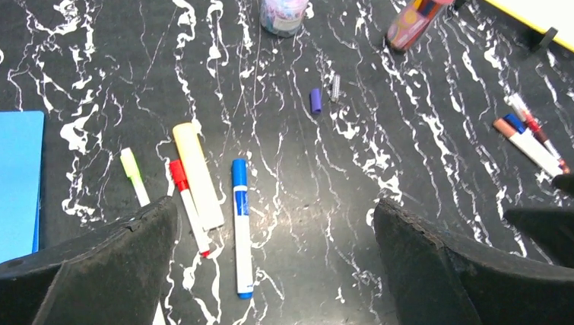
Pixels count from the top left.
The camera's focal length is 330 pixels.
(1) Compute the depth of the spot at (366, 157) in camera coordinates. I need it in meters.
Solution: That's 0.416 m.
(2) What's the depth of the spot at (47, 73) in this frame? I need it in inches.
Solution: The spot at (47, 73) sits about 14.1 in away.
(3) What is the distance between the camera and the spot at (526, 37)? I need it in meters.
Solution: Roughly 0.571 m.
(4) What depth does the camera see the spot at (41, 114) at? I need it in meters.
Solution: Its depth is about 0.338 m.
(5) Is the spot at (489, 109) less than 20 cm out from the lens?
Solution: no
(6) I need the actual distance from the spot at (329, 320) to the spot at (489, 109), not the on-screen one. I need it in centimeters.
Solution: I get 38.8 cm.
